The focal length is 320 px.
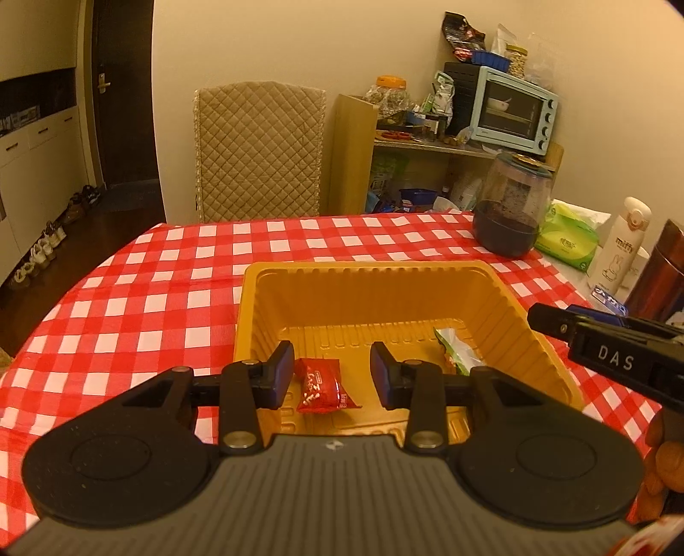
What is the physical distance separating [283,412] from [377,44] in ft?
4.293

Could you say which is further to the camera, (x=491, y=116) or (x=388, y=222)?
(x=491, y=116)

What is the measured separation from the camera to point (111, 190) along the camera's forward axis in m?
2.429

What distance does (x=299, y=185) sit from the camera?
107.8cm

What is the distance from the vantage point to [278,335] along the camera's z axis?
0.322 meters

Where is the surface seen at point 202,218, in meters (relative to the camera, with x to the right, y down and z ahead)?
(-0.451, -0.176, 1.026)

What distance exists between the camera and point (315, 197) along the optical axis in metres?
1.111

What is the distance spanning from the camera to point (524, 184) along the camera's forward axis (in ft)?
1.405

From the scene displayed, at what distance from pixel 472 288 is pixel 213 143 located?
0.894m

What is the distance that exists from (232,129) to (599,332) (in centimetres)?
104.1

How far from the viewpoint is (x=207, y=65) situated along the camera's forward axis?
3.114 ft

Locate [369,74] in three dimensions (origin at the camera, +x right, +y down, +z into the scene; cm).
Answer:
(14.3, -78.4, 110.2)

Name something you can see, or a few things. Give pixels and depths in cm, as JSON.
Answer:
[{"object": "orange tray", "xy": [508, 299], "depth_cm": 29.9}, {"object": "red snack packet", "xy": [321, 386], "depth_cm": 24.4}]

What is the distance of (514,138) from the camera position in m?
1.067

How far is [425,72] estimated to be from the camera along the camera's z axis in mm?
1132

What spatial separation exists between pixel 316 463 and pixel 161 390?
5.6cm

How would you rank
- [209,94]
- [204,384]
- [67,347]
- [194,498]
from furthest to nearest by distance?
[209,94] > [67,347] > [204,384] > [194,498]
